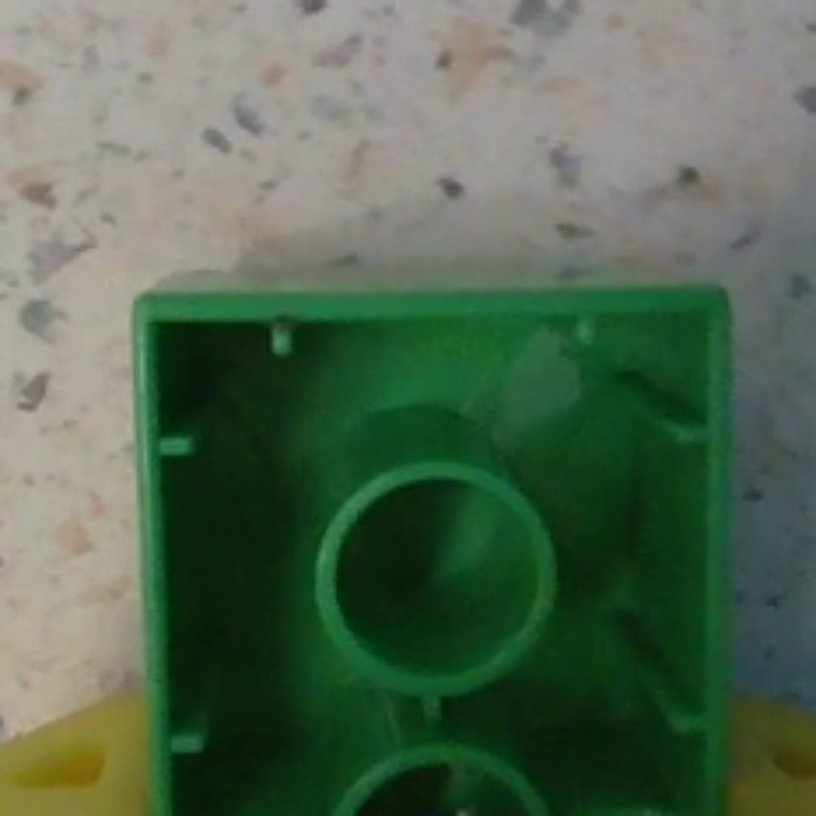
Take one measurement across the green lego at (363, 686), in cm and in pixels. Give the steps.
True span: about 3.2 cm
Edges: (152, 686), (723, 686)
Span in the image = 723 - 152 = 571 px
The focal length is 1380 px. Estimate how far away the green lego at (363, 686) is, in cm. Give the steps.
Distance from the camera = focal length * true span / span in the image = 1380 * 3.2 / 571 = 7.7 cm
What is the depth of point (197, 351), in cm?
8.0
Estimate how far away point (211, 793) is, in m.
0.079
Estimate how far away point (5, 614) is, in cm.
9.3
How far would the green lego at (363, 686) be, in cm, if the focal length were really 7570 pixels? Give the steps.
Distance from the camera = focal length * true span / span in the image = 7570 * 3.2 / 571 = 42.4 cm
